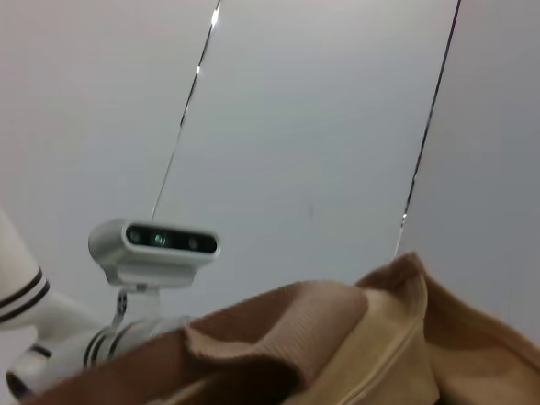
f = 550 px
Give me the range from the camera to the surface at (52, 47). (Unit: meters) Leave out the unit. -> 0.815
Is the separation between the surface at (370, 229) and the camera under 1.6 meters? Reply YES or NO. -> YES.
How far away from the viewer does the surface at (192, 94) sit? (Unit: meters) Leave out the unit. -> 0.869
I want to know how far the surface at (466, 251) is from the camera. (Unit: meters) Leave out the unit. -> 0.812
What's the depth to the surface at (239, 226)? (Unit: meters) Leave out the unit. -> 0.879
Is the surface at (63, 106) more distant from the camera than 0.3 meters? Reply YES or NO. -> YES.
